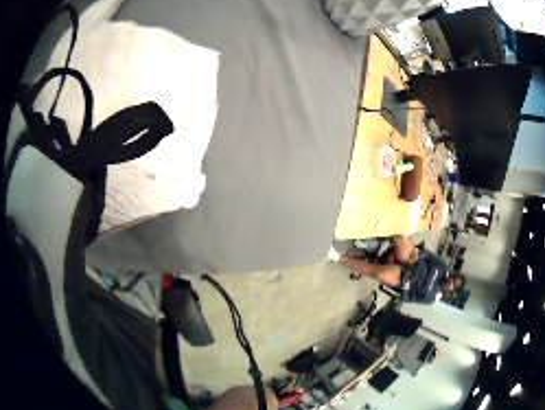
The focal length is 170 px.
What depth does the camera see the point at column 311, row 277 at, in inches? Digits only. 61.9
I need to know which is nearer the camera, the point at column 261, row 332 or the point at column 416, row 189. point at column 416, row 189
Could you check which is nearer to the camera, the point at column 285, row 165 or the point at column 224, row 277? point at column 285, row 165
Give me the depth of the point at column 215, row 213. Give it in inches. Digits only. 9.9
Along the viewing direction, how far away is the point at column 342, row 69, in inches? Digits only. 11.2
